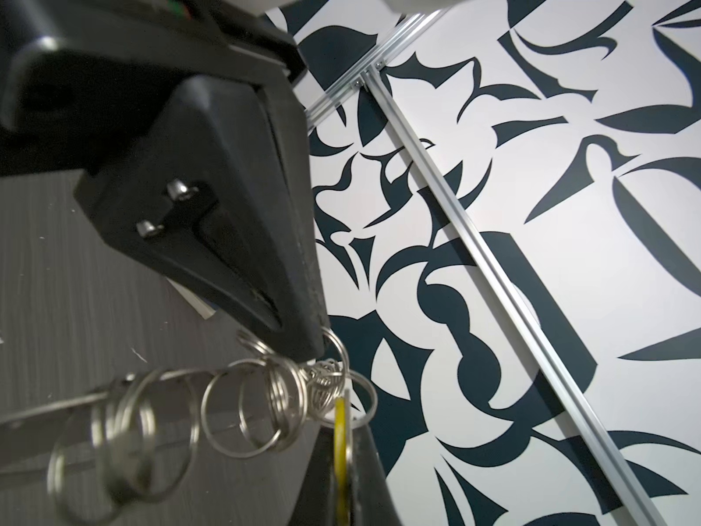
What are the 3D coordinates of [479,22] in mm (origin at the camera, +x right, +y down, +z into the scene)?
(267, -469, 627)

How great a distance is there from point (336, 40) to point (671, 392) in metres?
0.818

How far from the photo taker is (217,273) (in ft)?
0.343

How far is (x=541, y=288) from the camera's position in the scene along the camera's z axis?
50.2cm

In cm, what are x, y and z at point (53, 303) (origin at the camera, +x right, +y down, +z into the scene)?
(-31.2, 4.0, 29.9)

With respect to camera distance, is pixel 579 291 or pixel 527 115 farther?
pixel 527 115

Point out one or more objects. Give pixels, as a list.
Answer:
- rings (259, 401)

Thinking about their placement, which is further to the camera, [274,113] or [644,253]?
[644,253]

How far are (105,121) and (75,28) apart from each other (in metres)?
0.019

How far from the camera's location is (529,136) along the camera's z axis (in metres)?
0.547

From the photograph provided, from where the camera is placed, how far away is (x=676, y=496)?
397mm

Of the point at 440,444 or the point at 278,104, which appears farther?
the point at 440,444

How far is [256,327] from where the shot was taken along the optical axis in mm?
103

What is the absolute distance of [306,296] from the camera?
0.094 meters

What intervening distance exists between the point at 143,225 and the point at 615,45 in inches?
29.07

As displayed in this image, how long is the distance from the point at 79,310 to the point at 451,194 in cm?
57.6

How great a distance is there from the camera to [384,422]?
0.575m

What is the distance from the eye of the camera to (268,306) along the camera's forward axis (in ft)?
0.350
